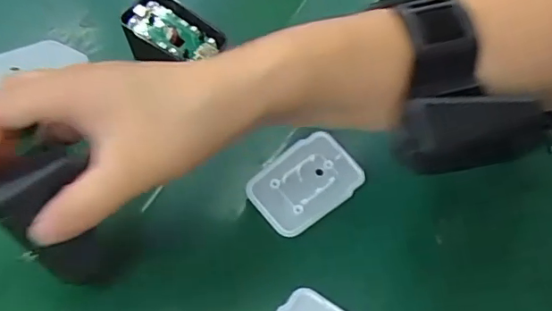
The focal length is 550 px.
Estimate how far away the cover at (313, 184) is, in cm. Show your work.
Edges: (262, 216), (346, 150)
Physical size ~ 6.4 cm
Size in the image = sqrt((346 - 262)**2 + (216 - 150)**2) = 107 px
Distance = focal length * physical size / size in the image = 550 * 6.4 / 107 = 32.9 cm
